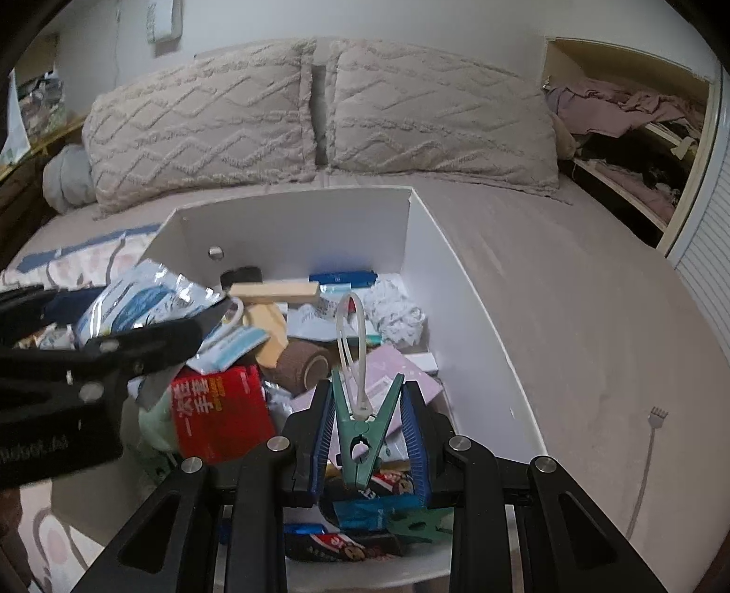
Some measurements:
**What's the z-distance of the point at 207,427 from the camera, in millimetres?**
147 millimeters from the camera.

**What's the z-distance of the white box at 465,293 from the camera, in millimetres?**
184 millimeters from the camera.

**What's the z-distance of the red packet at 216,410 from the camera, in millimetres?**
156 millimeters from the camera.

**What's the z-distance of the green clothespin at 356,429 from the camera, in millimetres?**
103 millimeters from the camera.

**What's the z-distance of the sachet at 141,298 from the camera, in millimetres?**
113 millimeters from the camera.

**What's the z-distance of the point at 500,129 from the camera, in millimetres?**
616 millimeters from the camera.

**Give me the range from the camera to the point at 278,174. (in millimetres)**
Close to 623 millimeters.

